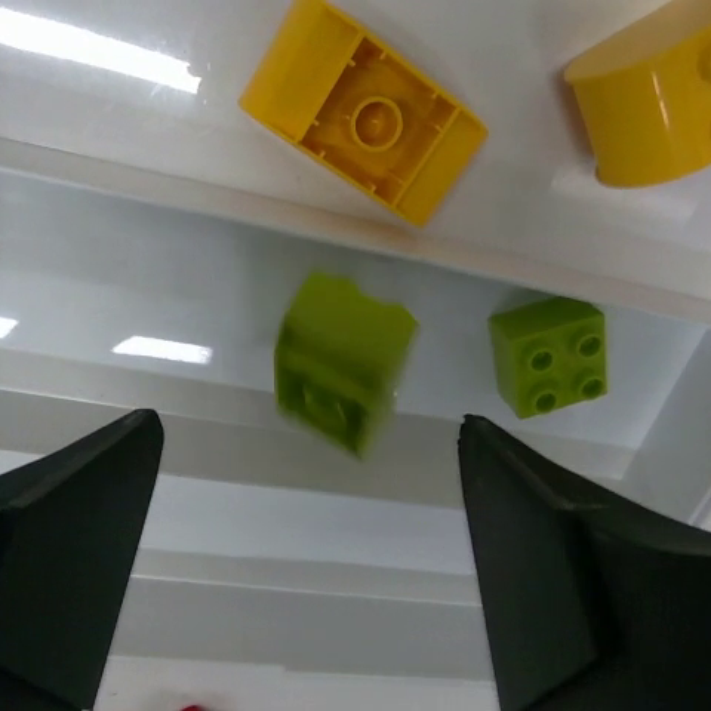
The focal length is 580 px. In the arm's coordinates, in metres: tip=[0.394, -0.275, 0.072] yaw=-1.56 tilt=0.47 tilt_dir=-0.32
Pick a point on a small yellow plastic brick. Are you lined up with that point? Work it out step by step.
Small yellow plastic brick: at (331, 89)
Spot straight below the gripper: (295, 394)
Offset right in the picture: about 0.011 m
Offset up in the picture: about 0.078 m
Picture right, in the arm's axes = (cos(yaw), sin(yaw)) = (cos(-1.56), sin(-1.56)) = (0.011, -1.000)
Picture up, in the arm's axes = (-sin(yaw), cos(yaw)) = (1.000, 0.011)
Move = offset right * picture right + offset up * picture up = 0.011 * (0.011, -1.000) + 0.078 * (1.000, 0.011) = (0.078, -0.010) m
Target = tip + move = (0.394, -0.275) + (0.078, -0.010) = (0.472, -0.285) m
Distance to move = sqrt(0.078^2 + (-0.010)^2) = 0.079 m
Lined up (within 0.02 m)? 0.079 >= 0.02, so no
